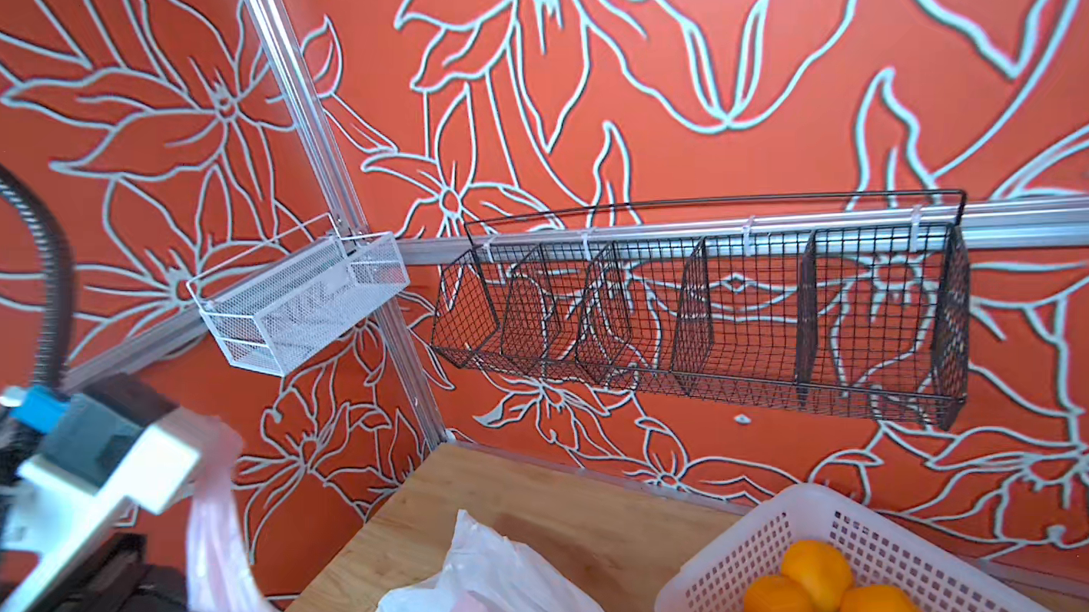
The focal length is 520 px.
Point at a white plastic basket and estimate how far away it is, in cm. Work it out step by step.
Location: (286, 312)
Endpoints: (216, 338), (395, 242)
Size in pixels = √((395 - 216)² + (338 - 242)²) = 203 px
True size ≈ 28.1 cm
Depth = focal length × true size / size in pixels = 520 × 28.1 / 203 = 72.0 cm
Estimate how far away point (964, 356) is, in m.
0.40
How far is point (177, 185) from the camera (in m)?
0.69
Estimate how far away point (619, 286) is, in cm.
69.2
